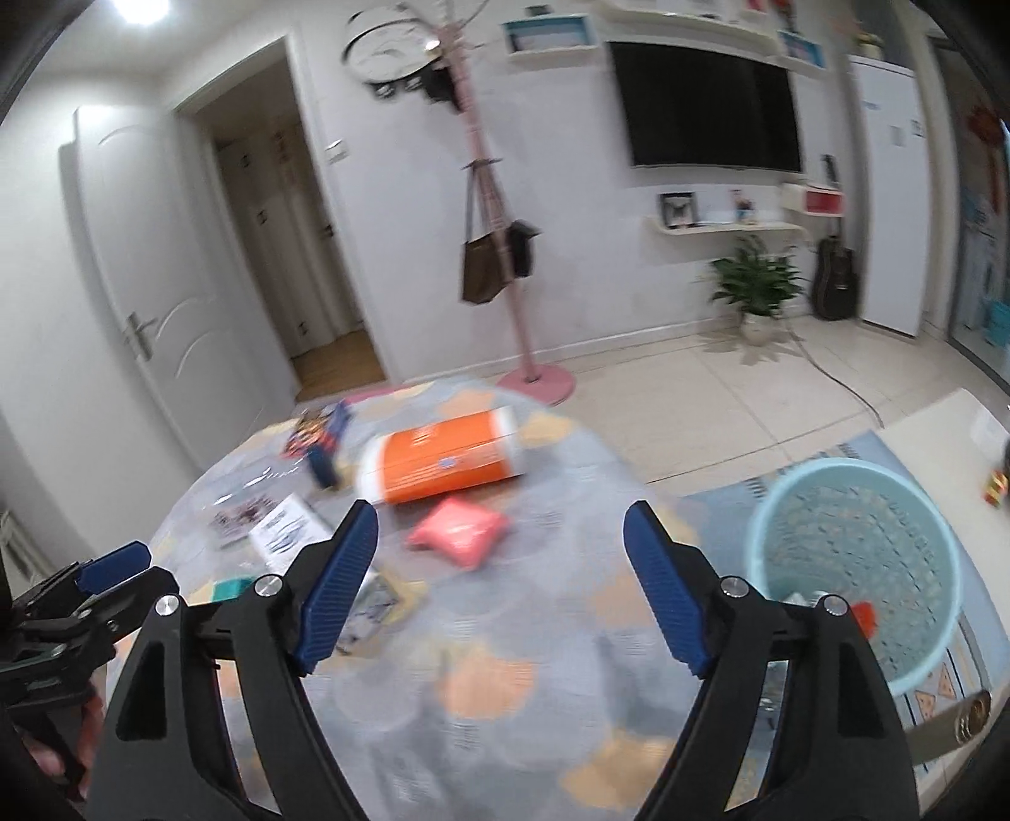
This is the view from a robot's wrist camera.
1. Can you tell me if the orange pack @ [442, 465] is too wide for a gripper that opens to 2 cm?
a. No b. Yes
b.
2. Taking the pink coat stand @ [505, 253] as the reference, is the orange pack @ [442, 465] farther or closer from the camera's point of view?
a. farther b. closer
b.
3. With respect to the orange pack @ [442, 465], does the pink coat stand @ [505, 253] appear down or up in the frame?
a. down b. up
b.
